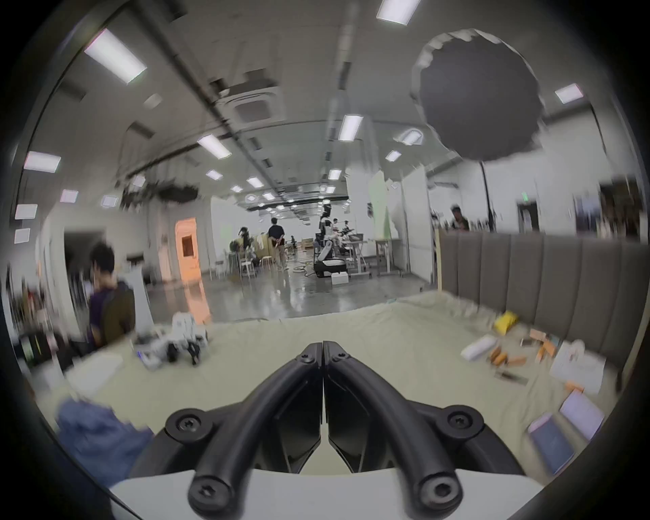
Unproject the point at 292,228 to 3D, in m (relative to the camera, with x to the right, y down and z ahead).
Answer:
(-1.187, -1.185, 6.852)

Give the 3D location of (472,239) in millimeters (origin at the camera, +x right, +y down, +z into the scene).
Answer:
(680, -99, 719)

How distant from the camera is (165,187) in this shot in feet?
14.84

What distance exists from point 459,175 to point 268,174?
743.6 cm

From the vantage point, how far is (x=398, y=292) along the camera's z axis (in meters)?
2.52

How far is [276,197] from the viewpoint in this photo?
6758mm

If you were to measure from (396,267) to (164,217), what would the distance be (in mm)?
7962

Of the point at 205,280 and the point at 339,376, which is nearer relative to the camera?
the point at 339,376

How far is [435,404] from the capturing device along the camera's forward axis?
30.8 cm

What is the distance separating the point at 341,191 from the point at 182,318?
22.016 ft

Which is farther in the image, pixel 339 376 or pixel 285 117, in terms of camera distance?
pixel 285 117

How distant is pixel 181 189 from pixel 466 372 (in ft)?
24.50

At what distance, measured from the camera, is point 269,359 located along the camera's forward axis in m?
0.61

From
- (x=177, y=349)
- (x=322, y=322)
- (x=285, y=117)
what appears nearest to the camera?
(x=177, y=349)

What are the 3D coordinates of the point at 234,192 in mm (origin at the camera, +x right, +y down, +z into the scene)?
(-3383, -2515, 6343)

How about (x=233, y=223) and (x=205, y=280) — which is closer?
(x=205, y=280)

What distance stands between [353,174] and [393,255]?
3.03m

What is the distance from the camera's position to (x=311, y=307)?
97.50 inches

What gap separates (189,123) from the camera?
111.24 inches

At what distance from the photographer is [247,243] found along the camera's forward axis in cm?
604.0

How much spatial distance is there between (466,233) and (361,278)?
2912 millimetres

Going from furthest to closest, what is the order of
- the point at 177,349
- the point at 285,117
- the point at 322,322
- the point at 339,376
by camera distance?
the point at 285,117, the point at 322,322, the point at 177,349, the point at 339,376

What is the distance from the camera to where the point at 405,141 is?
5288 mm
